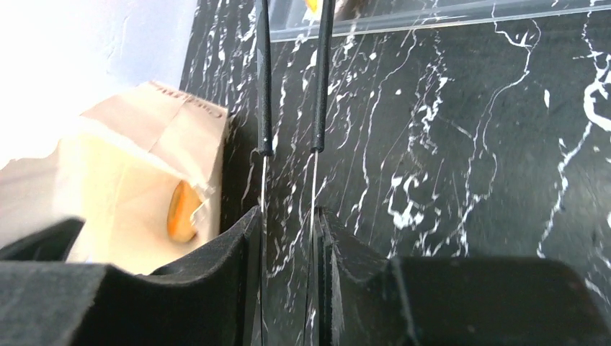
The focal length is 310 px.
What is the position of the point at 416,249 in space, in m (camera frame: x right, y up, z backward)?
(0.081, -0.053, -0.228)

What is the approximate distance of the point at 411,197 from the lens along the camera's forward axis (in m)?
0.236

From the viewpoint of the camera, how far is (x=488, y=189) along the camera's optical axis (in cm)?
19.7

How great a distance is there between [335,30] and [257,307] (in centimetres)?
31.6

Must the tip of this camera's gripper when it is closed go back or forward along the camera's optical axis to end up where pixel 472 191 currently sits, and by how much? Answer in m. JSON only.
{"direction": "forward", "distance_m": 0.055}

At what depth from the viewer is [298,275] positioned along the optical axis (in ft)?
1.035

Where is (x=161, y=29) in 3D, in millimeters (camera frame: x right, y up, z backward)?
(-299, 302, -640)

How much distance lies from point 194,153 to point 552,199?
28.3 centimetres

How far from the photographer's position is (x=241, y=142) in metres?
0.434

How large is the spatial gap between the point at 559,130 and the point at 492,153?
0.036m

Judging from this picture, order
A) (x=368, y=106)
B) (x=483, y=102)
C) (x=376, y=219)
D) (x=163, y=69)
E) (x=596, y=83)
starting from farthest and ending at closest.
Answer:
(x=163, y=69) → (x=368, y=106) → (x=376, y=219) → (x=483, y=102) → (x=596, y=83)

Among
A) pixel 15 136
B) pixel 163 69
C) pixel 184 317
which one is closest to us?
pixel 184 317

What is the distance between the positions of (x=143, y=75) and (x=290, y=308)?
1.865 ft

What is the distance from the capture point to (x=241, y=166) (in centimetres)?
42.6

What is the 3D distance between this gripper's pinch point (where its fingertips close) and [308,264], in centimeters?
17.3

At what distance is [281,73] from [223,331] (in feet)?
1.157

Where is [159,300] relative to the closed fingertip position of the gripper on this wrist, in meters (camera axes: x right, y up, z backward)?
(-0.014, -0.001, 0.103)

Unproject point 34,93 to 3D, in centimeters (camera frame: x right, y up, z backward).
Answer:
(-48.0, 14.7, -54.6)

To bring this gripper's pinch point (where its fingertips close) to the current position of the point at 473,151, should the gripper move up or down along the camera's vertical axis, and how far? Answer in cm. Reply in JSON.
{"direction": "up", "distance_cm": 3.4}

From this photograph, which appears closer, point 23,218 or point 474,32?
point 474,32

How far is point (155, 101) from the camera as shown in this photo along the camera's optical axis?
0.346m

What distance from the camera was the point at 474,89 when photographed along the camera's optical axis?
0.693 ft

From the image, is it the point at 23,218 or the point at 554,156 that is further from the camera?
the point at 23,218

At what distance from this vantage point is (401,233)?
9.36 inches

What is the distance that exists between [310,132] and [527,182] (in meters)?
0.199

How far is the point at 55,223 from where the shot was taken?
0.276 meters

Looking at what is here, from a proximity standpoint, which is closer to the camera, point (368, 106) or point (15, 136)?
point (368, 106)
